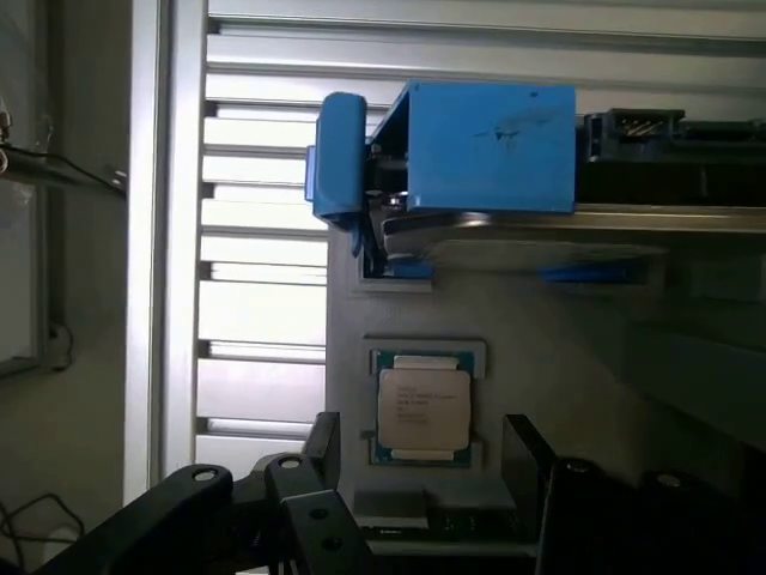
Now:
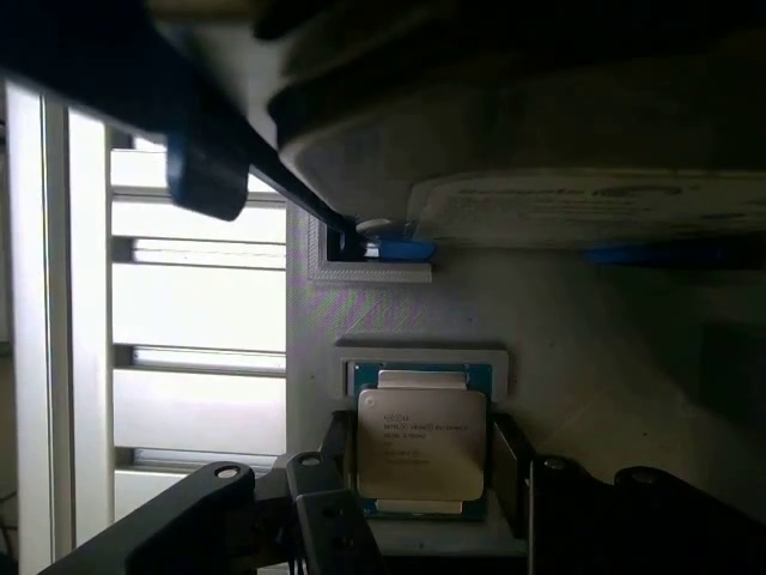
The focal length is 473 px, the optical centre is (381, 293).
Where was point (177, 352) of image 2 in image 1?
[245, 346]
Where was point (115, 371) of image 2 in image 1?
[199, 360]
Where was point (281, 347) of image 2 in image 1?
[322, 342]
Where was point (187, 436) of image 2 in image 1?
[251, 409]
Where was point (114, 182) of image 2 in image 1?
[203, 222]
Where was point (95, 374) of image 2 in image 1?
[184, 363]
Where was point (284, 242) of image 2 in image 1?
[325, 265]
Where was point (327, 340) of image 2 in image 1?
[357, 335]
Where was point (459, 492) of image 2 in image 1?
[451, 444]
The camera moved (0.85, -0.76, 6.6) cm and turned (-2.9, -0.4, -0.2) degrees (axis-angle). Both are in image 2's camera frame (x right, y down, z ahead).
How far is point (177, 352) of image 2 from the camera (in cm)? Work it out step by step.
In image 1: (245, 346)
Lens distortion: small
Without the rotation = (245, 346) rotated by (2.9, 0.4, 0.2) degrees = (249, 321)
Disparity in x = 249 - 177 = 72 px
Pixels from centre = 249 - 381 = -132 px
Depth = (focal length · move right - pixels from centre · move ahead) / disparity = (473 · 0.85 - (-132) · 6.6) / 72 = (402.05 - (-871.2)) / 72 = 1273.25 / 72 = 17.7 cm
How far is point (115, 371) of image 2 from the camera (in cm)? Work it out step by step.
In image 1: (199, 360)
Lens distortion: small
Without the rotation = (199, 360) rotated by (2.9, 0.4, 0.2) degrees = (204, 335)
Disparity in x = 204 - 115 = 89 px
Pixels from centre = 204 - 381 = -177 px
Depth = (focal length · move right - pixels from centre · move ahead) / disparity = (473 · 0.85 - (-177) · 6.6) / 89 = (402.05 - (-1168.2)) / 89 = 1570.25 / 89 = 17.6 cm
